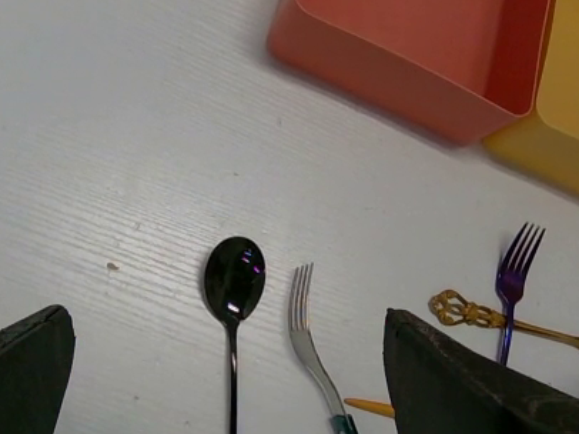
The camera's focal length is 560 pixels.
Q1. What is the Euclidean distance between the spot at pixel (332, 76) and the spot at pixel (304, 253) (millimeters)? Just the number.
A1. 128

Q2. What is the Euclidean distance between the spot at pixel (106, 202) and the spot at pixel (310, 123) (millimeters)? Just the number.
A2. 154

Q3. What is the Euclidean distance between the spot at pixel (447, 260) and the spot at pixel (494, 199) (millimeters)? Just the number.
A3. 69

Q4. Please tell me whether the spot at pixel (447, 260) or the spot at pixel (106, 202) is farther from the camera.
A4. spot at pixel (447, 260)

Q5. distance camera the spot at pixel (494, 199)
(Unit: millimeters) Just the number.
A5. 447

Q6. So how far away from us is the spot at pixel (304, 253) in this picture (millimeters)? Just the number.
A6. 378

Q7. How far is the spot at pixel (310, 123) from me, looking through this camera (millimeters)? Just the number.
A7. 405

